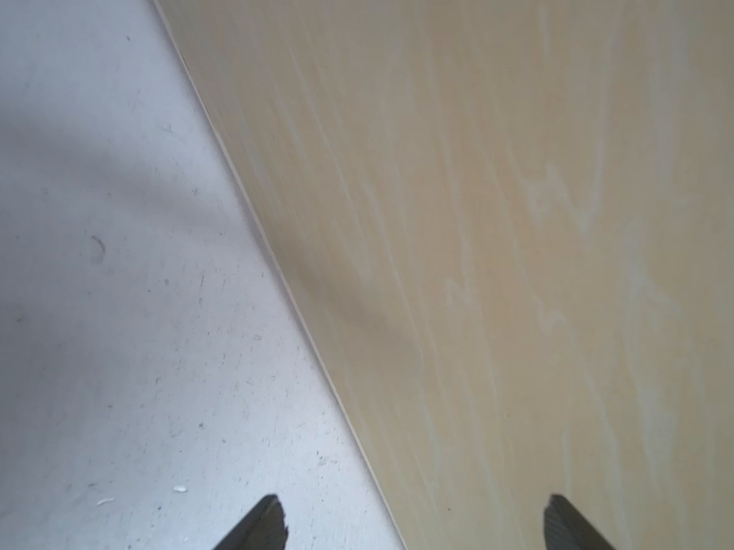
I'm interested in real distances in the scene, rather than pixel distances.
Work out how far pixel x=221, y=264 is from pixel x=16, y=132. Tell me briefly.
Around 79 mm.
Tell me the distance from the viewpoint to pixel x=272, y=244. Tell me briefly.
About 201 mm from the camera.
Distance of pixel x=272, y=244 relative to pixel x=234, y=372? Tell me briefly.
Around 67 mm, point to point.
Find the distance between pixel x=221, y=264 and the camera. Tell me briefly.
It's 176 mm away.
